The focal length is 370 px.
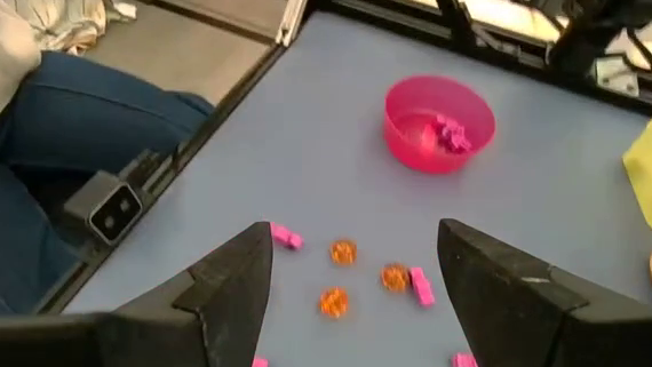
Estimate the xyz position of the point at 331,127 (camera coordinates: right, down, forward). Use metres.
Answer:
(0.006, -0.064, 0.424)

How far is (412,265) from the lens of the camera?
335 millimetres

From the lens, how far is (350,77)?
1.570 feet

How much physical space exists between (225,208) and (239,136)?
9.1cm

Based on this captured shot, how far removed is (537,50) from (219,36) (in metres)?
1.322

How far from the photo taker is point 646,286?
34.6cm

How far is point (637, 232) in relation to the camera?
1.247ft

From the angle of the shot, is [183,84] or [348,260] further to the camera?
[183,84]

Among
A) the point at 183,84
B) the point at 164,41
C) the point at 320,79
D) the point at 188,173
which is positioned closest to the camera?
the point at 188,173

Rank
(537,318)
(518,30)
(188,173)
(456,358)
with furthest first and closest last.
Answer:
(518,30), (188,173), (456,358), (537,318)

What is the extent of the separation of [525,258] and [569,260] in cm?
33.7

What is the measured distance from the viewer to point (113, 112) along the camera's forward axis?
41.2 centimetres

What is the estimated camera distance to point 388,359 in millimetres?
289

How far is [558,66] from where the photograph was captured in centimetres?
49.3

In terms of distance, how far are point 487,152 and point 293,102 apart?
23.2 centimetres

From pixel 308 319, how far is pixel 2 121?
1.268 feet

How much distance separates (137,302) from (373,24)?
563 millimetres

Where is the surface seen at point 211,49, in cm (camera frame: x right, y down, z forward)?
(-46.3, -53.8, 147.8)

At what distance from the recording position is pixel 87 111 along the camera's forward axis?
408 millimetres

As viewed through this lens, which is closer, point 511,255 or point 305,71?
point 511,255

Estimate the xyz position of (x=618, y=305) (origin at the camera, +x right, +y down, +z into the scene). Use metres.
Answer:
(0.048, 0.020, 0.062)

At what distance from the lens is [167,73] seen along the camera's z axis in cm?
137.8
